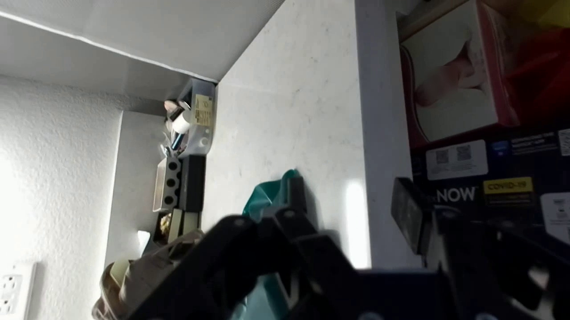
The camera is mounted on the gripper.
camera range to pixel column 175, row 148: 0.69 m
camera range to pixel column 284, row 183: 0.34 m
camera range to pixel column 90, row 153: 0.74 m
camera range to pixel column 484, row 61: 0.31 m
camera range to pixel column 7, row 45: 0.57 m
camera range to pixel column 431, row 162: 0.34 m
